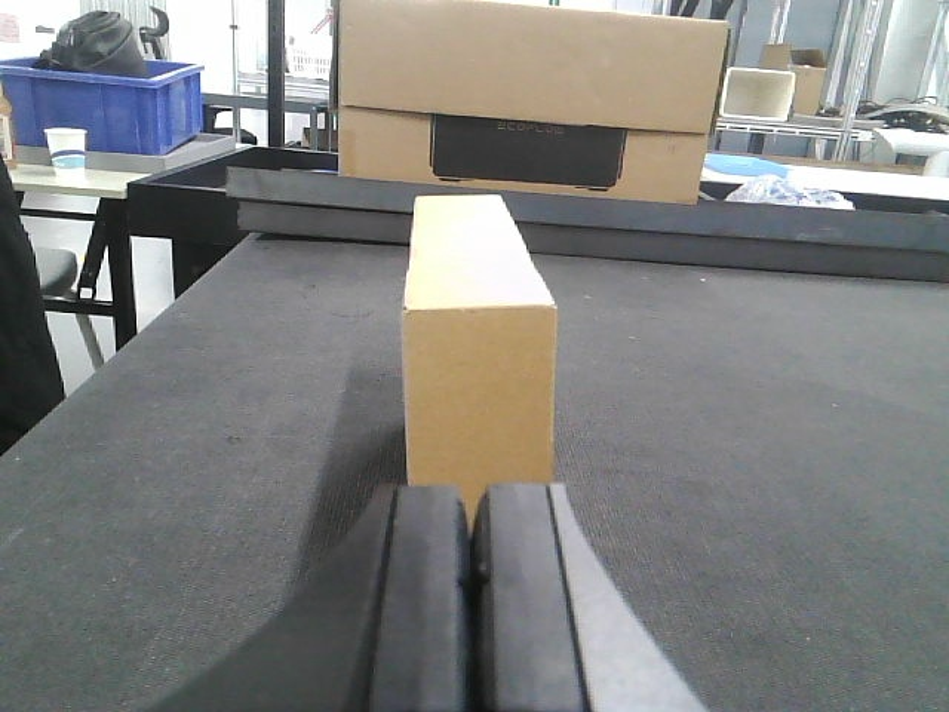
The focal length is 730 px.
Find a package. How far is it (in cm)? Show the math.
Pixel: (478, 356)
Endpoints: (404, 360), (555, 360)
Size in the image = 555 − 404 = 151 px
Physical size ≈ 5.2 cm
Depth = focal length × physical size ÷ size in the image = 730 × 5.2 ÷ 151 = 25.1 cm
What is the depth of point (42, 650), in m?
0.29
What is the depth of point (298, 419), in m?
0.49
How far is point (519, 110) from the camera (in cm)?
91.9
